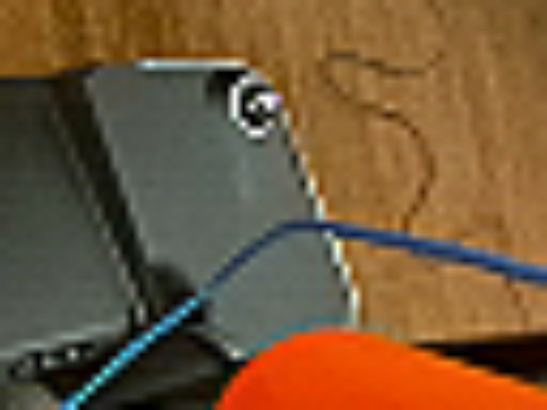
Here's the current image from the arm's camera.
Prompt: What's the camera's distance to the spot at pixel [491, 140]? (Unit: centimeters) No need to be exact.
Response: 172 centimeters

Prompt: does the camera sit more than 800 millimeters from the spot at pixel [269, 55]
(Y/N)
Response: Y

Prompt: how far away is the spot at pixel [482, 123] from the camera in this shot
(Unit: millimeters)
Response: 1716 millimeters

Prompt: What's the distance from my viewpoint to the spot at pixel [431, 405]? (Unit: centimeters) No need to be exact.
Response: 13 centimeters

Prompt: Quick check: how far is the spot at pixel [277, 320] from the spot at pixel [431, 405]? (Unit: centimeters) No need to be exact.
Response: 57 centimeters

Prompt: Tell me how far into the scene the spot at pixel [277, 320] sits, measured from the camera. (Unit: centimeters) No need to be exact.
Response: 69 centimeters

